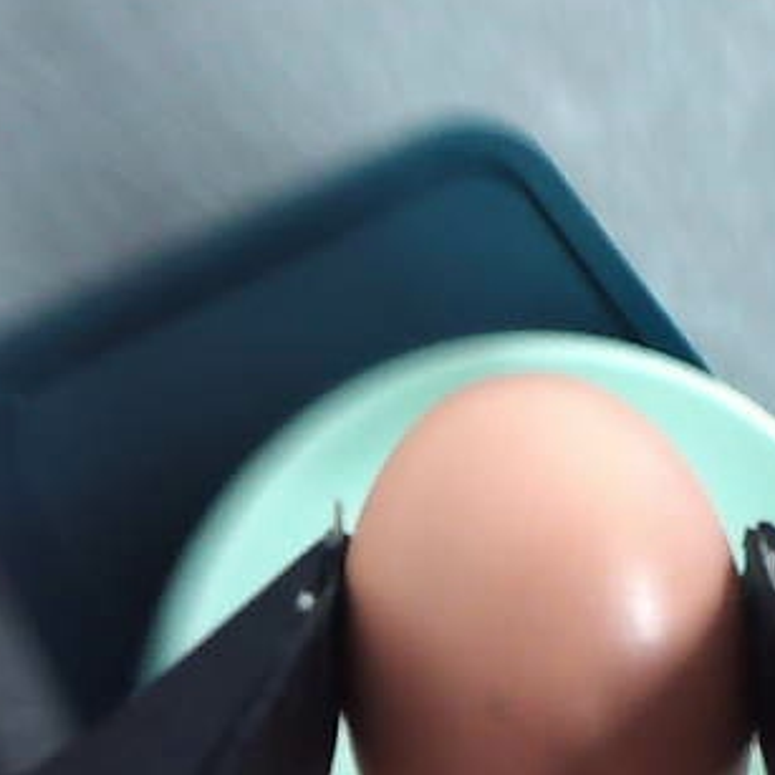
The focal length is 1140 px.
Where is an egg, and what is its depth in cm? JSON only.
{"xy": [551, 670], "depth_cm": 9.8}
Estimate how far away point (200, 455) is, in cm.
27.0
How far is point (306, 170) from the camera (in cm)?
31.0
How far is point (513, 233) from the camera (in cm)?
30.7
